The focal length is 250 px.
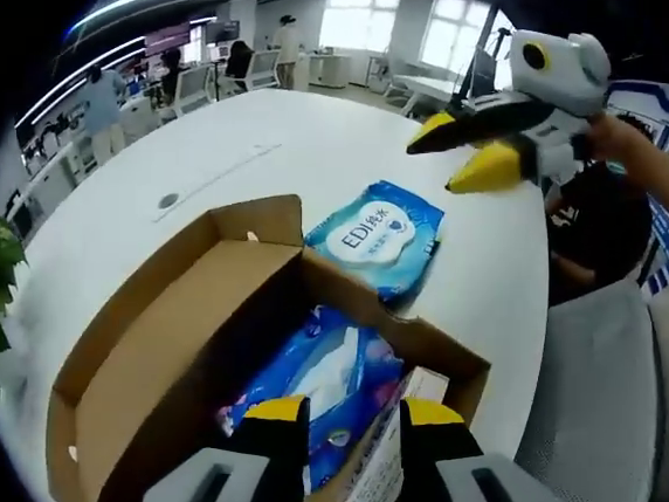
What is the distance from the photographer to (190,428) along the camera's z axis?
12.1 centimetres

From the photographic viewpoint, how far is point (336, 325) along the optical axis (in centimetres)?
17.5

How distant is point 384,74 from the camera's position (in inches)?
133.49

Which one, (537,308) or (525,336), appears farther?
(537,308)

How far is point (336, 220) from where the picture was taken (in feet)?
0.896

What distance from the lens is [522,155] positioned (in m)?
0.106

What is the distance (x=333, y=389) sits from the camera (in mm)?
138

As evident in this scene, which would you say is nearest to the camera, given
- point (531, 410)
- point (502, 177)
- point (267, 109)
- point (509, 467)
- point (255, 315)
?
point (509, 467)

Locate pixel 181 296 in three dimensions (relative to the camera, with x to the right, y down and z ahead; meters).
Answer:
(-0.140, 0.036, 0.191)

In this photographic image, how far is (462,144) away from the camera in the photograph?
16.4 cm

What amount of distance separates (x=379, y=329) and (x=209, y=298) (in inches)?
4.95

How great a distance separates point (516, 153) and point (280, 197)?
162 mm

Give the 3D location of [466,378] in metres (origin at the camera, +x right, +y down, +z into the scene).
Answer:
(0.090, 0.085, 0.135)

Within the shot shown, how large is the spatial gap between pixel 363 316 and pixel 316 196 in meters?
0.236

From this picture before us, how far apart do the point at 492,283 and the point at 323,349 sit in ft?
0.811

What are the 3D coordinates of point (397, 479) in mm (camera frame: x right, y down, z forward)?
(34, 131, 94)

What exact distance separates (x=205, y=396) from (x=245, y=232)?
150 millimetres

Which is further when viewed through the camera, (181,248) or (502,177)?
(181,248)

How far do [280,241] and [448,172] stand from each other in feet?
1.373

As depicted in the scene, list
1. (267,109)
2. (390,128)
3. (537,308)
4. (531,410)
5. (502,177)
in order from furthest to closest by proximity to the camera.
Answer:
(267,109) > (390,128) > (537,308) > (531,410) > (502,177)

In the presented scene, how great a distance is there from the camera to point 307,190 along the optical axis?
370mm

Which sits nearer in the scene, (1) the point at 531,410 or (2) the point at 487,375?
(2) the point at 487,375

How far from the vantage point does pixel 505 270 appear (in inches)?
11.56
